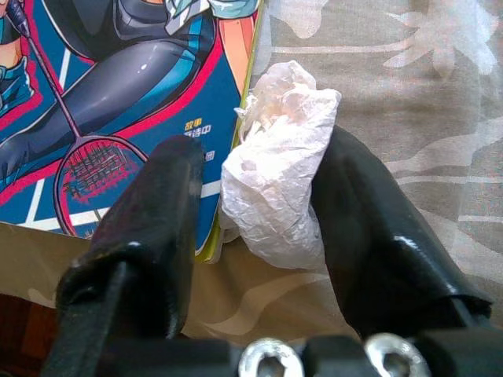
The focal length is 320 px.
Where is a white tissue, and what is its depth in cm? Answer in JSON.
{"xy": [288, 117], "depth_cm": 9.8}
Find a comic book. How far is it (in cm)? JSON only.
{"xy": [144, 72], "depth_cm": 11.8}
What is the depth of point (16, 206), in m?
0.120
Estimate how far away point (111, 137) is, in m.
0.117
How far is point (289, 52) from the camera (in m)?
0.117
